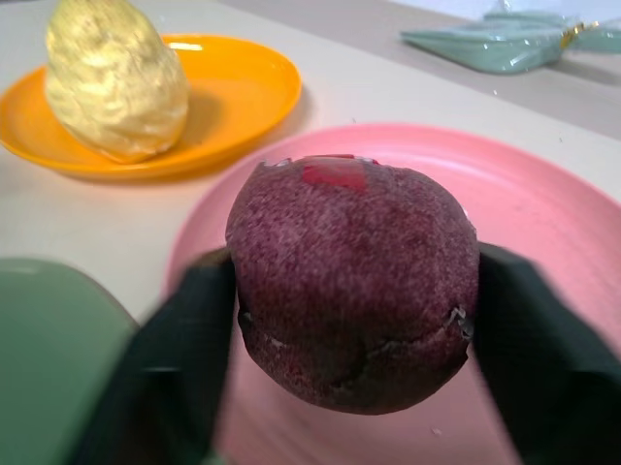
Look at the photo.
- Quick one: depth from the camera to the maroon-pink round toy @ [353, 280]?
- 2.7 inches.
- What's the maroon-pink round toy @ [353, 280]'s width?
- 2.0 inches.
